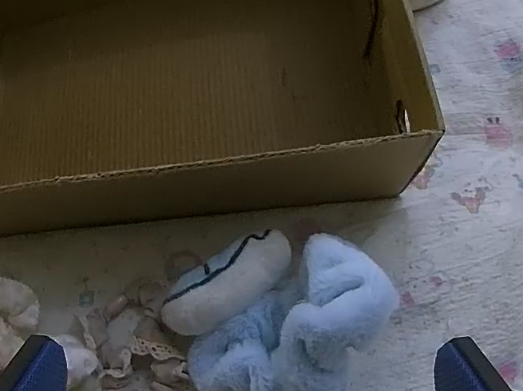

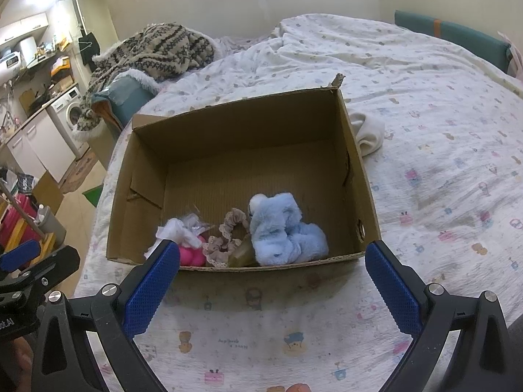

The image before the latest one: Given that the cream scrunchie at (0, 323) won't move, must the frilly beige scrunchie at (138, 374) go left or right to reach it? left
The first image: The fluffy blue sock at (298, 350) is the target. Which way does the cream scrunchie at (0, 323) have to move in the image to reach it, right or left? right
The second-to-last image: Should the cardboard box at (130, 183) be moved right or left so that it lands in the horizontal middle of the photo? right
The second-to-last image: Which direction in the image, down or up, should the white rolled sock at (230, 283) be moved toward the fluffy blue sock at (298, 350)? down
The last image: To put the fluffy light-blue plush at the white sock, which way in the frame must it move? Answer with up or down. up
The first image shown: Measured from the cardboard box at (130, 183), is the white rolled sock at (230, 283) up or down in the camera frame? down
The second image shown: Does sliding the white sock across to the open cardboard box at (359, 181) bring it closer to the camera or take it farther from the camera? closer
